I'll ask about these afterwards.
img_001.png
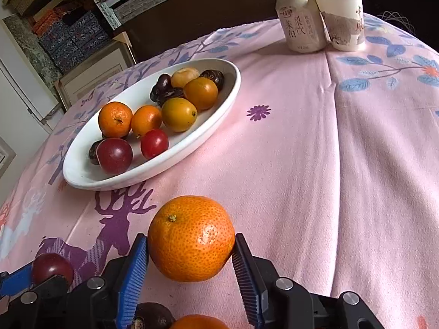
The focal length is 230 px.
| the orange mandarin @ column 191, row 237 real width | 4.3 cm |
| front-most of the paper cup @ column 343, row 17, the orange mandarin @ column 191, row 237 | The orange mandarin |
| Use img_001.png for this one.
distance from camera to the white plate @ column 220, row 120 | 20.3 cm |
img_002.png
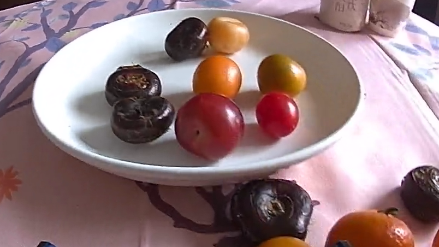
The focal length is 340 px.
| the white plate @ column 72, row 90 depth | 26.5 cm |
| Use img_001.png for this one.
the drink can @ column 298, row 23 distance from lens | 23.8 cm |
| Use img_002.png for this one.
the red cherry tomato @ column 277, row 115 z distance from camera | 20.8 cm |
